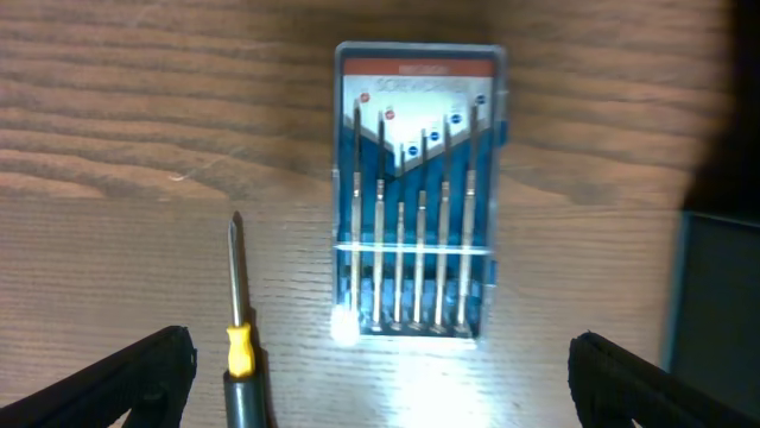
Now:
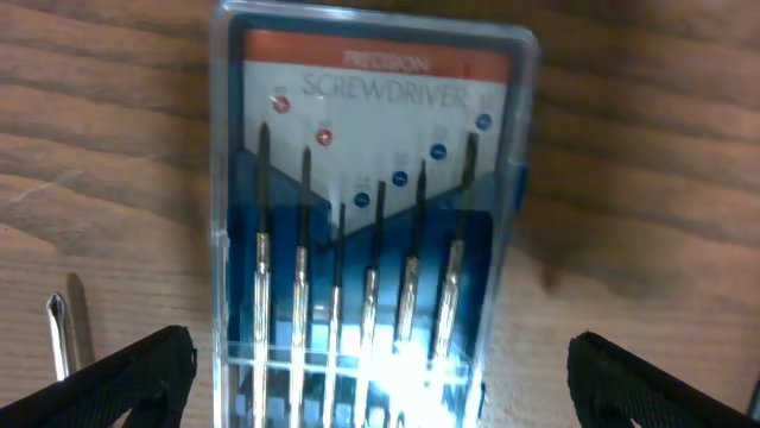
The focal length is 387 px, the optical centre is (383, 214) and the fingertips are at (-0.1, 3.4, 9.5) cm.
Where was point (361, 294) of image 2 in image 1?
[415, 207]
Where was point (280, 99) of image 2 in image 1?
[364, 94]
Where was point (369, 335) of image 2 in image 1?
[422, 232]
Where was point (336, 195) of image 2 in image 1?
[398, 149]
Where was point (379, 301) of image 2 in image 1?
[427, 210]
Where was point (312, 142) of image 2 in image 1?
[383, 118]
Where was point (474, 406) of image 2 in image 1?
[489, 275]
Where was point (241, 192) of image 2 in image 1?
[345, 149]
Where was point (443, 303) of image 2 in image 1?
[465, 210]
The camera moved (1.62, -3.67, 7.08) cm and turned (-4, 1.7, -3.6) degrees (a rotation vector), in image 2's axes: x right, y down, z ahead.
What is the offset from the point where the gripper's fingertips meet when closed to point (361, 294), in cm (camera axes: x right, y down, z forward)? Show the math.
Same point in image 1: (415, 207)
Lens distortion: small
Without the rotation = (415, 207) rotated by (4, -1.7, 3.6) degrees = (405, 182)
Parallax in y = 182 - 294 = -112 px
Pixels from centre = 182 - 214 = -32 px
Depth = (focal length * move down - pixels from centre * move ahead) / parallax = (387 * (-3.67) - (-32) * 7.08) / (-112) = (-1420.29 - (-226.56)) / (-112) = -1193.73 / (-112) = 10.7 cm
Right of the camera = (x - centre x) * depth / focal length = (361 - 383) * 10.7 / 387 = -0.6 cm
Down from the camera = (y - centre y) * depth / focal length = (294 - 214) * 10.7 / 387 = 2.2 cm
From the fingertips = (right, down, depth) - fingertips = (-0.6, 2.2, 10.7) - (-0.1, 3.4, 9.5) = (-0.5, -1.2, 1.2) cm
Is that point where the fingertips would close? maybe
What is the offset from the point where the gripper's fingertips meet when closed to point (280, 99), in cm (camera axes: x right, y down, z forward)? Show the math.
Same point in image 1: (364, 94)
Lens distortion: small
Without the rotation = (364, 94) rotated by (4, -1.7, 3.6) degrees = (361, 62)
Parallax in x = 361 - 280 = 81 px
Pixels from centre = 361 - 383 = -22 px
Depth = (focal length * move right - pixels from centre * move ahead) / parallax = (387 * 1.62 - (-22) * 7.08) / 81 = (626.94 - (-155.76)) / 81 = 782.7 / 81 = 9.7 cm
Right of the camera = (x - centre x) * depth / focal length = (280 - 383) * 9.7 / 387 = -2.6 cm
Down from the camera = (y - centre y) * depth / focal length = (99 - 214) * 9.7 / 387 = -2.9 cm
From the fingertips = (right, down, depth) - fingertips = (-2.6, -2.9, 9.7) - (-0.1, 3.4, 9.5) = (-2.5, -6.3, 0.2) cm
Is that point where the fingertips would close? no
